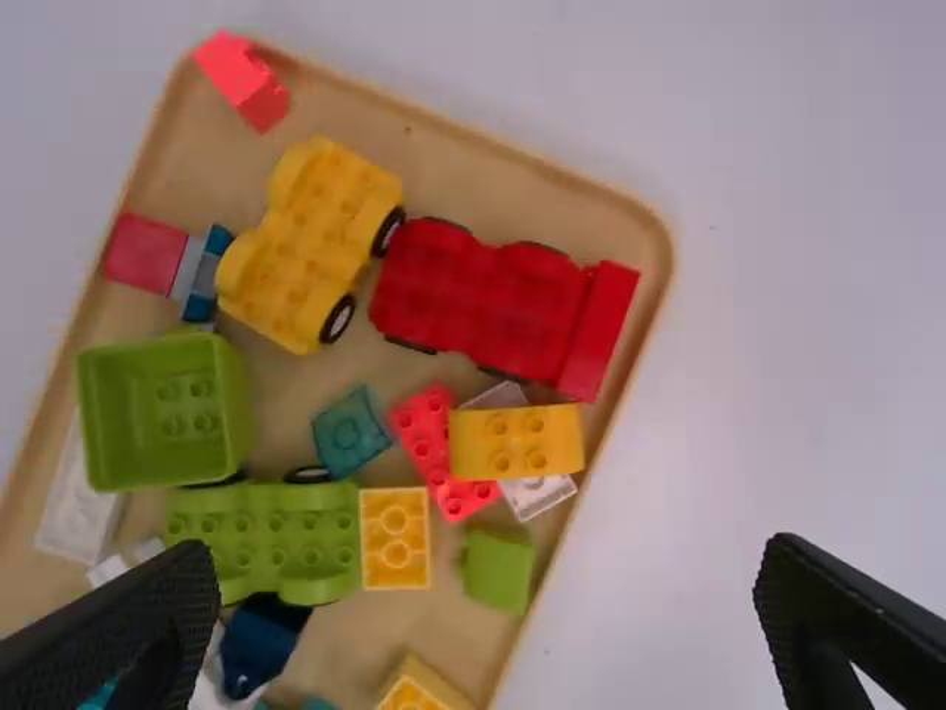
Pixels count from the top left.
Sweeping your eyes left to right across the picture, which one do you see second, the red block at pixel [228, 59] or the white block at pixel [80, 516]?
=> the red block
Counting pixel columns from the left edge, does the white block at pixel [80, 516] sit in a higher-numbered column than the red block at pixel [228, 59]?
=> no
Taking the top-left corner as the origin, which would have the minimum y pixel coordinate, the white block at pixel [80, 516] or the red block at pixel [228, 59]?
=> the red block
